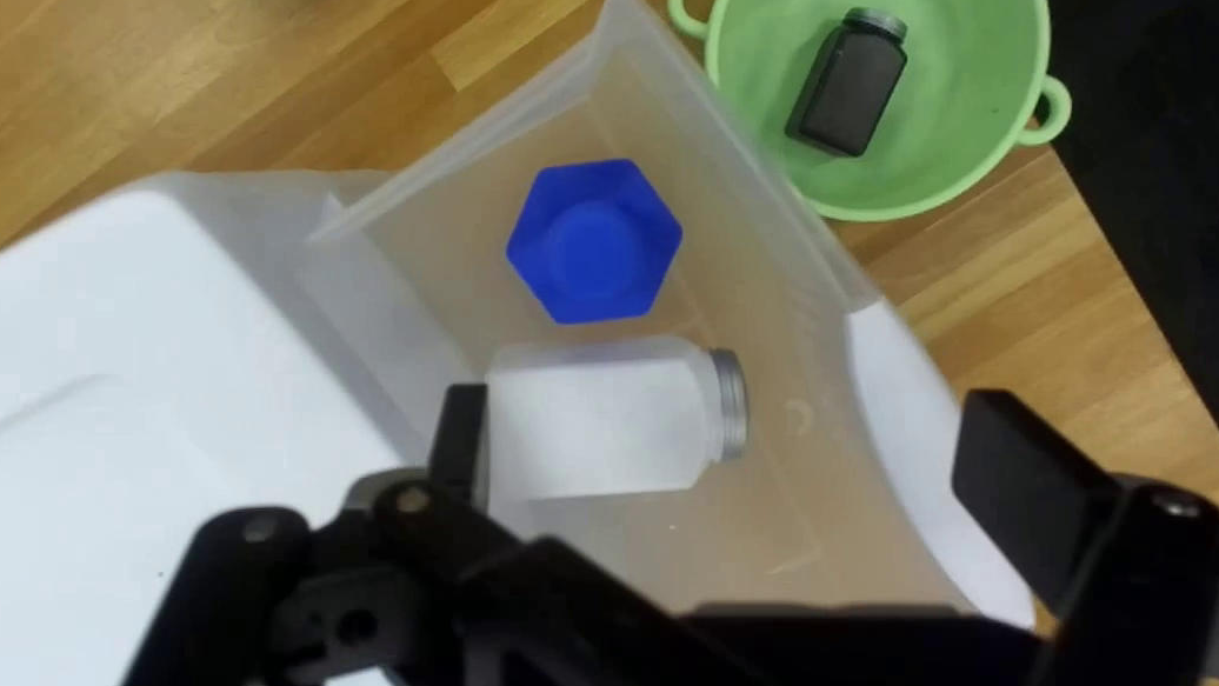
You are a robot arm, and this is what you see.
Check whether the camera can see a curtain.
No
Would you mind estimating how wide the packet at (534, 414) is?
I don't see any packet in this image.
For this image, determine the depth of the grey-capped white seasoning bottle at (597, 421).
Around 0.219 m
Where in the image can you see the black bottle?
(853, 87)
